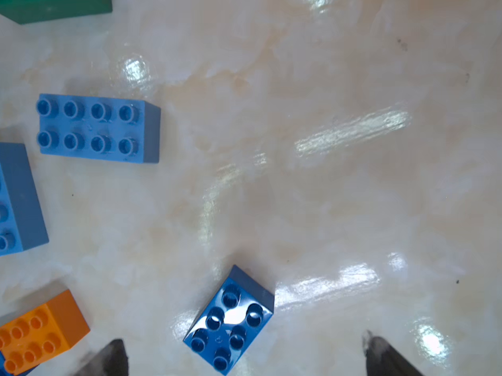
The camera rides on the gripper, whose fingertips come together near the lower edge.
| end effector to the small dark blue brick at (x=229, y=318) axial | 2 in. |
